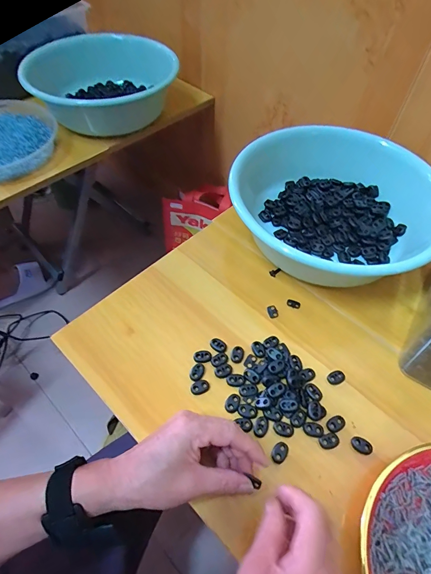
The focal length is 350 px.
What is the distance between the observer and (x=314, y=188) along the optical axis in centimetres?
58.5

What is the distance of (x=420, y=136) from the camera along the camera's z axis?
56.0cm

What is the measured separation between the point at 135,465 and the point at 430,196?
488 millimetres

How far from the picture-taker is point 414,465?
363 millimetres

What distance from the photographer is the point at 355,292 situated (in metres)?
0.504

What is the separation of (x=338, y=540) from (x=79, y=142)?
77.5 cm

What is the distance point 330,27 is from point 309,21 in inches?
2.79

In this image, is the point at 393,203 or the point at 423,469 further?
the point at 393,203

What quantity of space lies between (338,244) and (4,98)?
0.690 m

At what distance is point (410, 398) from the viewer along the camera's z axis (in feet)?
1.392

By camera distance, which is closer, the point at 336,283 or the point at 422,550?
the point at 422,550

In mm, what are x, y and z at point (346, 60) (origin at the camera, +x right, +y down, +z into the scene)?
(357, -618, 947)

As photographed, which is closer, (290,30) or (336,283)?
(336,283)

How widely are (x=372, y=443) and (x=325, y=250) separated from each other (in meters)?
0.270

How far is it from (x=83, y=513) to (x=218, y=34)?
0.843 meters

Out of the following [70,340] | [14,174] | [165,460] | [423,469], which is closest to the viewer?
[165,460]

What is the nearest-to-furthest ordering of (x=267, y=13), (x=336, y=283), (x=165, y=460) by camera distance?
(x=165, y=460)
(x=336, y=283)
(x=267, y=13)

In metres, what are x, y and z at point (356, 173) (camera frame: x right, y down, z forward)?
(0.238, -0.191, 0.586)

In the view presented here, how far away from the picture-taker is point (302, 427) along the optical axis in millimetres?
388

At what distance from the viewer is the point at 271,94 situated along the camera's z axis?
953 mm

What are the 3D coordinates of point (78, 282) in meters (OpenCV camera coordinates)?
(-0.421, -0.014, 1.070)

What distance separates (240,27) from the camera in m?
0.724

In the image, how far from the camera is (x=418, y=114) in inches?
21.34
